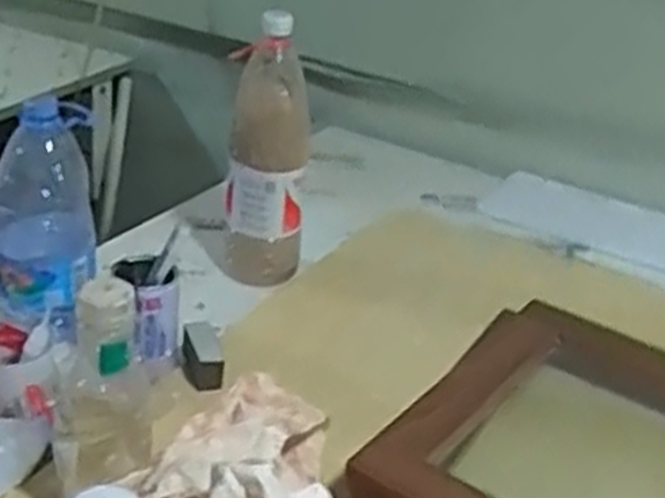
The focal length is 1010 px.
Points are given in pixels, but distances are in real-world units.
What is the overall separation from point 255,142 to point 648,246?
56.9cm

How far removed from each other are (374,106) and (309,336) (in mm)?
802

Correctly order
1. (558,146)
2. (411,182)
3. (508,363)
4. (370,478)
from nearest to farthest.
(370,478)
(508,363)
(411,182)
(558,146)

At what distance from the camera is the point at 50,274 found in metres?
0.98

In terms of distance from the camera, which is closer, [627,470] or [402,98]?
[627,470]

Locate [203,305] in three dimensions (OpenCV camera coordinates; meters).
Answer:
(-0.145, 0.063, 1.131)

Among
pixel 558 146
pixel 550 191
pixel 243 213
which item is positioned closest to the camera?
pixel 243 213

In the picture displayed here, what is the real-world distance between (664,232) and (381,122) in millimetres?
592

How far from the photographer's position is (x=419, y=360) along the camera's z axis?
105.6cm

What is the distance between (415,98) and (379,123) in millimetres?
76

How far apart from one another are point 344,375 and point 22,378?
1.050 ft

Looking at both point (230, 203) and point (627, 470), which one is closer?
point (230, 203)

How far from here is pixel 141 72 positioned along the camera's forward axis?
181.8 cm

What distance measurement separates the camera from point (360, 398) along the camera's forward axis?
101.9cm

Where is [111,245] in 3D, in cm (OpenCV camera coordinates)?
(-27.5, -0.4, 124.4)

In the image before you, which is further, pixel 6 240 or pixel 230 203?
pixel 230 203

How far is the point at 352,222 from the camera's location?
1.49 metres

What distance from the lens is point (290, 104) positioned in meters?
1.12

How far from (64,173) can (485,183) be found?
75.7cm

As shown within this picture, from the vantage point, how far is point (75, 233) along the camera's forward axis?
1027 millimetres

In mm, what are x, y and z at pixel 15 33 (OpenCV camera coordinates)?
(-622, -425, 1937)

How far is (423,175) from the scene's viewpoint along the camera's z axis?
5.081 feet

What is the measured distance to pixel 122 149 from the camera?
2033 millimetres
